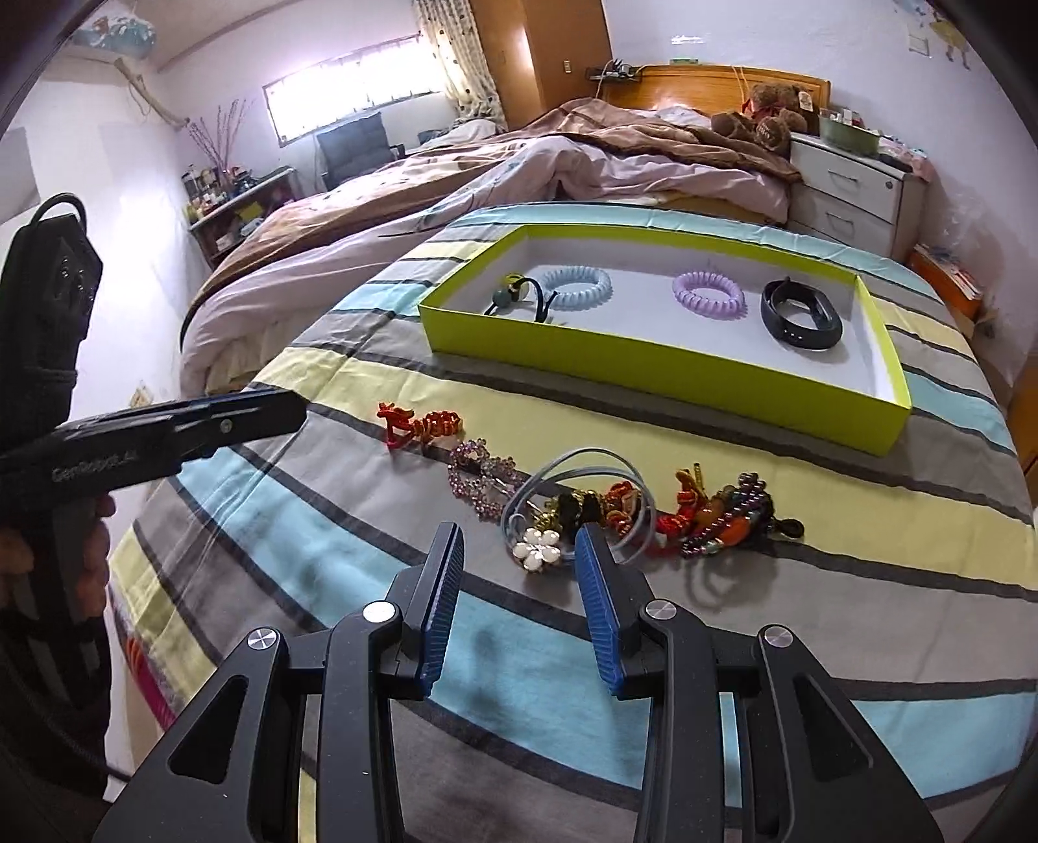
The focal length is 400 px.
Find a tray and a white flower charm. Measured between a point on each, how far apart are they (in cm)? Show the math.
Tray: at (844, 393), depth ~ 13.0 cm
White flower charm: at (538, 551), depth ~ 13.5 cm
Gap across the image ~ 14.8 cm
Depth gap = 13.5 - 13.0 = 0.5 cm
Straight-line distance = sqrt(gap across the image**2 + depth gap**2) = sqrt(14.8**2 + 0.5**2) = 14.8 cm
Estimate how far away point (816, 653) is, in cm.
9.6
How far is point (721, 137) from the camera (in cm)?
91.7
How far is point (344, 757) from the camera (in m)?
0.040
